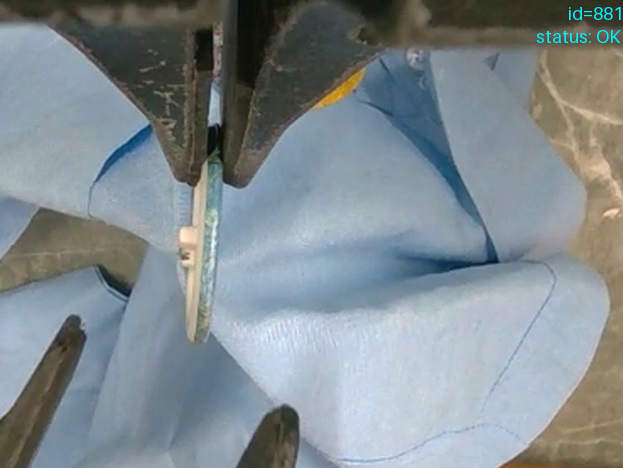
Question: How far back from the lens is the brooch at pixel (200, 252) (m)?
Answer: 0.134 m

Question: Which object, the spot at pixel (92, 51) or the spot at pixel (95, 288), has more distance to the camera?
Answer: the spot at pixel (95, 288)

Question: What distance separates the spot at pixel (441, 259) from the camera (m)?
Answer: 0.264 m

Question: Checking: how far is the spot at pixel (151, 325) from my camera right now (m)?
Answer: 0.369 m

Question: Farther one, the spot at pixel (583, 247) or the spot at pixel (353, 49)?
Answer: the spot at pixel (583, 247)

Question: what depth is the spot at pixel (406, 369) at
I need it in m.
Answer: 0.244 m

